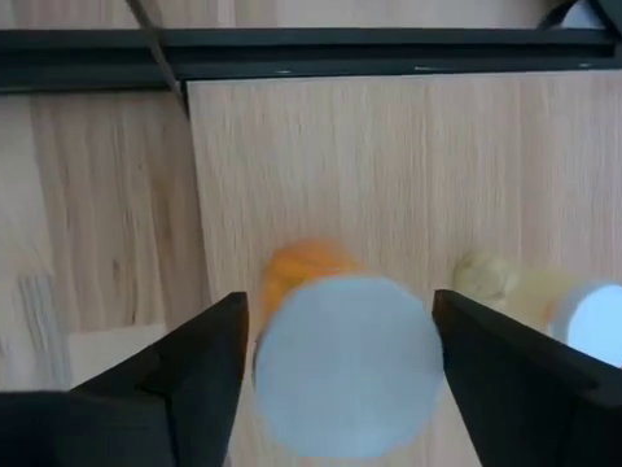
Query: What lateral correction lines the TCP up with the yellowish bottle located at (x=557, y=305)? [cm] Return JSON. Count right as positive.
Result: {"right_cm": 6.3}
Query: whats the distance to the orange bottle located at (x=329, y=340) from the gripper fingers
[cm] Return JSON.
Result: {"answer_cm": 1.8}
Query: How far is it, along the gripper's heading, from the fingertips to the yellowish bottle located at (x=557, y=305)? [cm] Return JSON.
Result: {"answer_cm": 0.9}
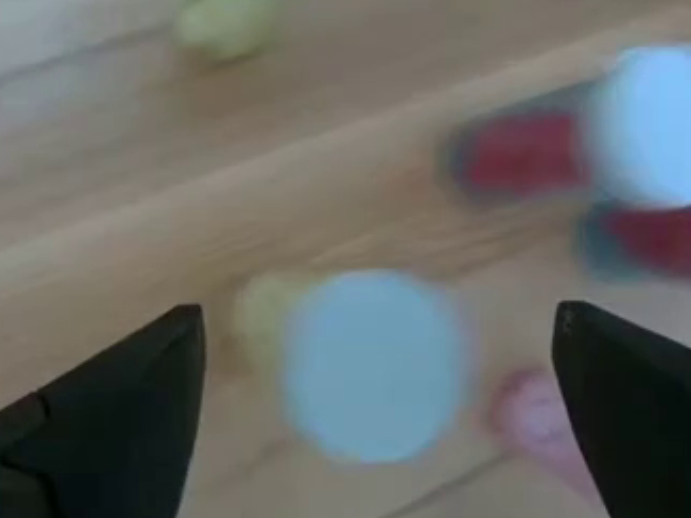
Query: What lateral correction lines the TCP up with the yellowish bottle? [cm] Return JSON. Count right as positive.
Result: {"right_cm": -0.3}
